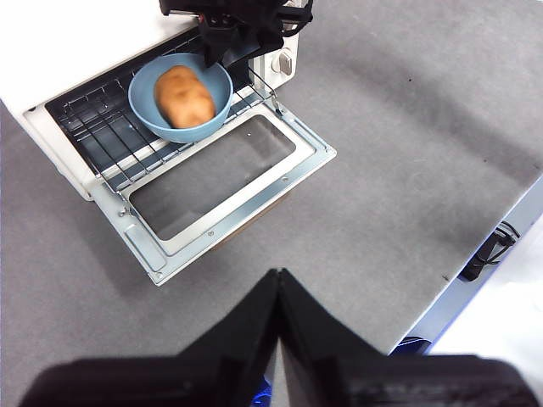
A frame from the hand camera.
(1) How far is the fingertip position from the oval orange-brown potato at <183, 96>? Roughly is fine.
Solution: It's 0.38m.
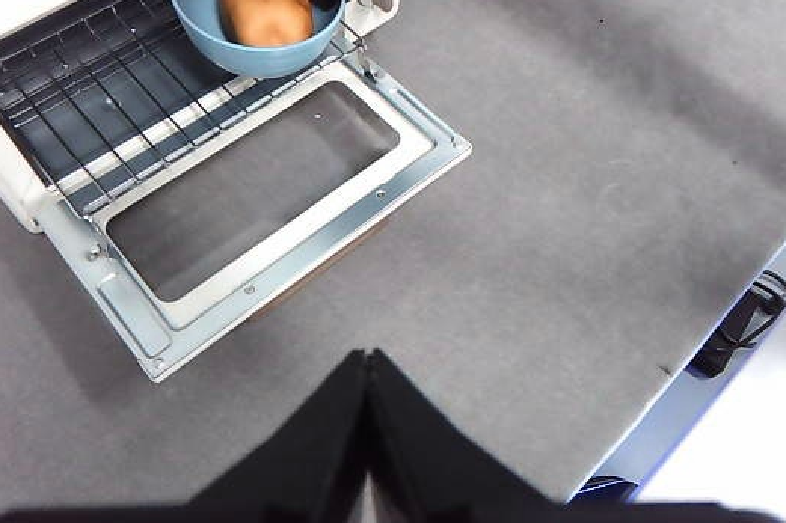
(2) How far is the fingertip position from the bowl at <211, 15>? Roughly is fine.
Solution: It's 0.43m.
